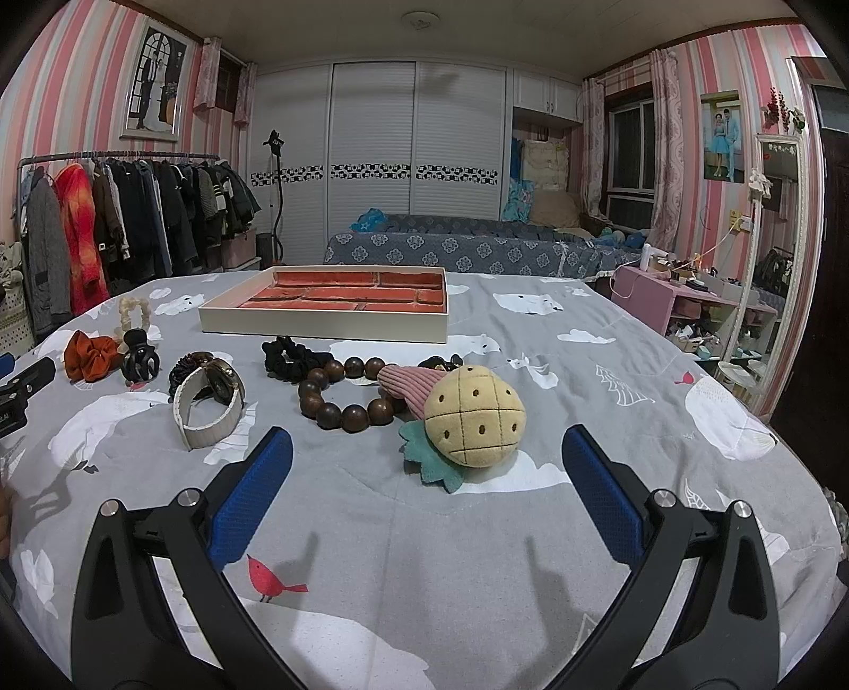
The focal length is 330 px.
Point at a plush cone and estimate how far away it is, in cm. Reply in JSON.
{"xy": [476, 415], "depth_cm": 17.6}
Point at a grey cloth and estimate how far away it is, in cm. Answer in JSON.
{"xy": [482, 590], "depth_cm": 11.6}
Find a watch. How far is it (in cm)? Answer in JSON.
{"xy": [216, 374], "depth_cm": 23.0}
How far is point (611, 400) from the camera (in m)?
0.25
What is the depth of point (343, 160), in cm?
313.8
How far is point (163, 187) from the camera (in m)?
1.33
